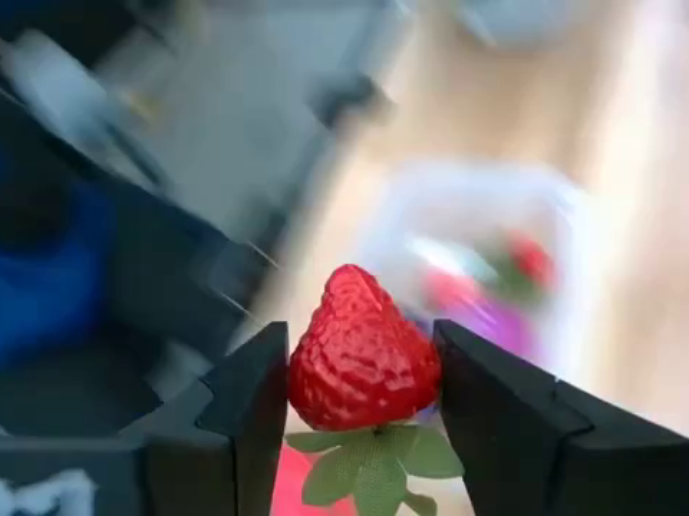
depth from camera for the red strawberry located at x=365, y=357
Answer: Approximately 9.4 cm.
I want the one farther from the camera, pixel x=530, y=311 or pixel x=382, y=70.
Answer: Pixel x=382, y=70.
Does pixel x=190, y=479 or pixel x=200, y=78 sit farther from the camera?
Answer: Pixel x=200, y=78.
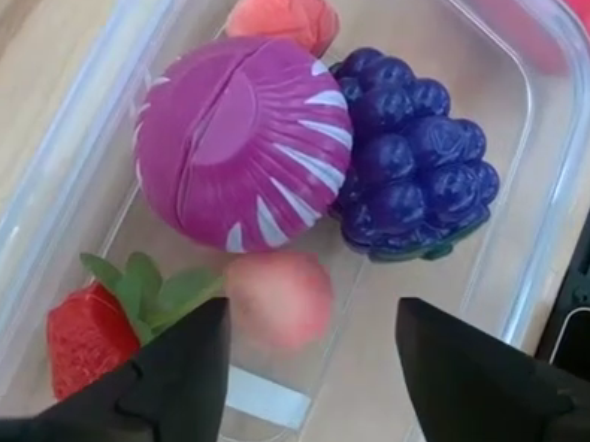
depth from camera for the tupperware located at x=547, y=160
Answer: Approximately 20.9 cm.
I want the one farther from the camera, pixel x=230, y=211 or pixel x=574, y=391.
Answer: Pixel x=230, y=211.
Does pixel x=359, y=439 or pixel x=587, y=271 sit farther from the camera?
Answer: Pixel x=587, y=271.
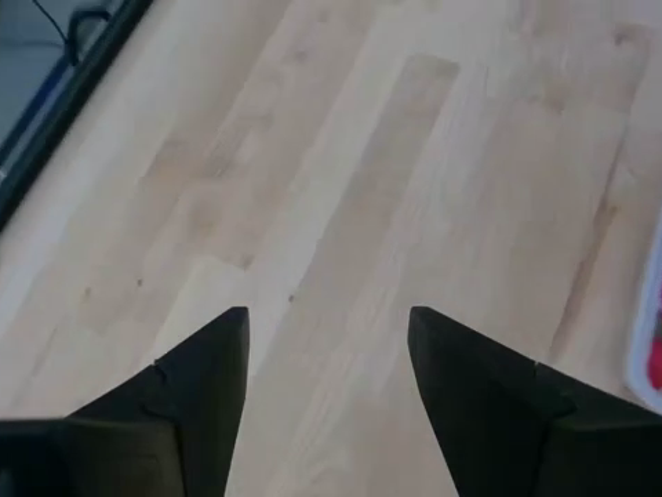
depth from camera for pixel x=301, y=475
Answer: Approximately 31.9 cm.
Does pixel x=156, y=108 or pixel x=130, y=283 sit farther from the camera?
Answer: Pixel x=156, y=108.
